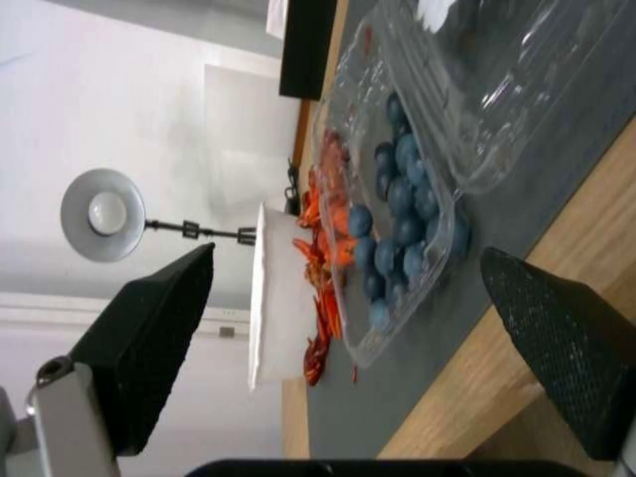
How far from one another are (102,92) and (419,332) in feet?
2.73

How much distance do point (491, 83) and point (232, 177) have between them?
816 millimetres

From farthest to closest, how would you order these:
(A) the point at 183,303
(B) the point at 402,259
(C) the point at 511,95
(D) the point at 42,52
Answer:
1. (D) the point at 42,52
2. (B) the point at 402,259
3. (C) the point at 511,95
4. (A) the point at 183,303

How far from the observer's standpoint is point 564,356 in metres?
0.08

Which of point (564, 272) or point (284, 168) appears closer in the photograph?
point (564, 272)

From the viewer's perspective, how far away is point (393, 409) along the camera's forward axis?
0.782 feet

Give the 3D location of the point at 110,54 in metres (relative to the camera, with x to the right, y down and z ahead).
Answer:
(-0.456, -0.312, 0.699)

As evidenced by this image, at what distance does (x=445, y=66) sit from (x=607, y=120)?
10.6cm

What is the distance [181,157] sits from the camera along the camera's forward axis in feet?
2.78

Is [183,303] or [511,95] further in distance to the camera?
[511,95]

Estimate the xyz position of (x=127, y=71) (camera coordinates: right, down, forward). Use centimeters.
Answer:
(-43.3, -29.3, 72.3)

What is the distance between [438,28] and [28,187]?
3.412 feet

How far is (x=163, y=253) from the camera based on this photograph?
1.01 metres

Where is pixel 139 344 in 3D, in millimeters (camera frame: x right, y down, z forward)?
(-43, 18, 77)

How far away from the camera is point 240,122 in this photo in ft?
2.68

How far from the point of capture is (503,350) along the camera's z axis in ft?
0.47

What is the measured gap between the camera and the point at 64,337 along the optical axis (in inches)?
34.60

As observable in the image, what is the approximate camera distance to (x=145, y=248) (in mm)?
989

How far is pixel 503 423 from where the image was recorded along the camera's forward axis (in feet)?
0.50

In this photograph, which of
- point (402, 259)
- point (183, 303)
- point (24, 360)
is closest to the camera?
point (183, 303)

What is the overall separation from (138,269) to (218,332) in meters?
0.30

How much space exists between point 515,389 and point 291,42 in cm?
52.4

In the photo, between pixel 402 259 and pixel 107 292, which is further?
pixel 107 292
